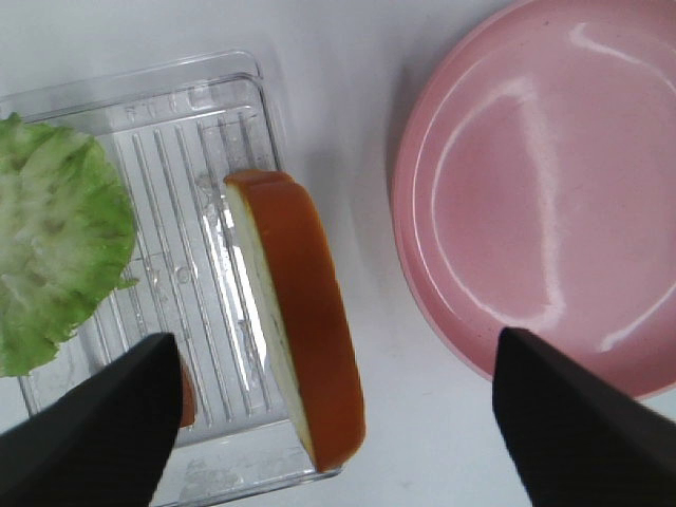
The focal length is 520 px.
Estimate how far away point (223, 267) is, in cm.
28.0
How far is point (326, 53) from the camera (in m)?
0.272
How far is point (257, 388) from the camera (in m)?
0.288
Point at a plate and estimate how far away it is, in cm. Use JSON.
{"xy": [533, 203], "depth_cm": 28.2}
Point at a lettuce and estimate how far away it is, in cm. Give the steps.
Position in the image: (67, 213)
Edges: (67, 128), (67, 339)
Size in the image = 339 - 128 = 211 px
Actual size ≈ 10.3 cm
Depth = focal length × actual size / size in the image = 520 × 10.3 / 211 = 25.4 cm
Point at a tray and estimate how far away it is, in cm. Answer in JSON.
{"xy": [182, 124], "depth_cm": 27.0}
